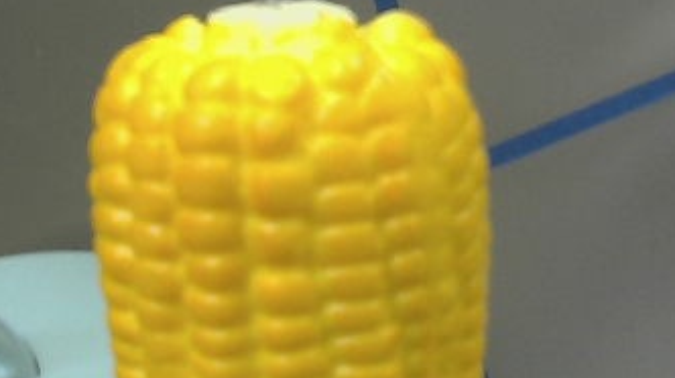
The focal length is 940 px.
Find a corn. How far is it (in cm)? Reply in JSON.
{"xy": [289, 177], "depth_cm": 9.3}
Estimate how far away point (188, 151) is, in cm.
9.5
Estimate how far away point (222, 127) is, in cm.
9.4
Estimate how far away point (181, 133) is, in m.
0.095
